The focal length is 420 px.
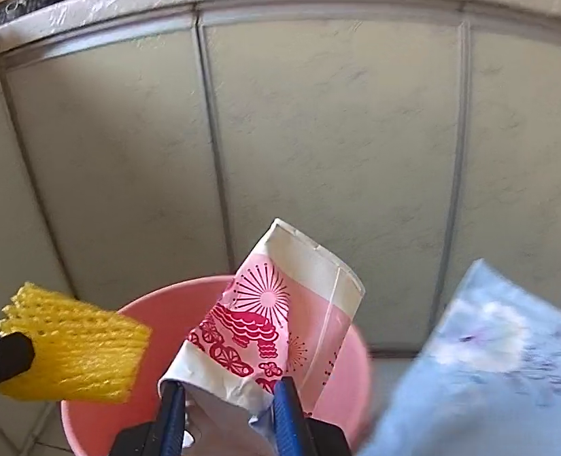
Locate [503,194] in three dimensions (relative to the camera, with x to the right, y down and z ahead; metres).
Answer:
(0.388, -0.068, 0.654)

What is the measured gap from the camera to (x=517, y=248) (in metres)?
0.699

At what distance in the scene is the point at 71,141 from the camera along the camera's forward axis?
680 millimetres

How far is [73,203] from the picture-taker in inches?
29.36

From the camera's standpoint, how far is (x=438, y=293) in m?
0.769

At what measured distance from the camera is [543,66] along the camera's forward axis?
0.535 metres

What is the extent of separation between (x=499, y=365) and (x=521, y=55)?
507 mm

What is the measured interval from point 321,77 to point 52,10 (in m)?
0.445

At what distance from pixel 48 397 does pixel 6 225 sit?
635 millimetres

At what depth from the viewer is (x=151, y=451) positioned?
7.6 cm

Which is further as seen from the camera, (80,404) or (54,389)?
(80,404)

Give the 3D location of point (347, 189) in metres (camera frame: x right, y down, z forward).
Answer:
(0.110, -0.064, 0.688)

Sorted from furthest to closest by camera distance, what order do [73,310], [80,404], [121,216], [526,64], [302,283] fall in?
[121,216]
[526,64]
[80,404]
[73,310]
[302,283]

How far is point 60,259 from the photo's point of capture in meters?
0.815

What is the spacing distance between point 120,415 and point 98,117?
20.63 inches

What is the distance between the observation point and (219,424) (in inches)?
4.80

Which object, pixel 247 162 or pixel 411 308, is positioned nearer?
pixel 247 162

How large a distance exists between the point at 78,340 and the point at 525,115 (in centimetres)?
68.6

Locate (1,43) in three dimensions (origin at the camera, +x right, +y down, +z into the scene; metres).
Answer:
(-0.474, -0.352, 0.572)

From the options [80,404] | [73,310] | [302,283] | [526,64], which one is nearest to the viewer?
[302,283]

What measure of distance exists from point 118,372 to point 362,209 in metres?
0.579

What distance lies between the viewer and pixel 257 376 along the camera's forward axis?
0.424 feet

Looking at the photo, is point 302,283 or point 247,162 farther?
point 247,162
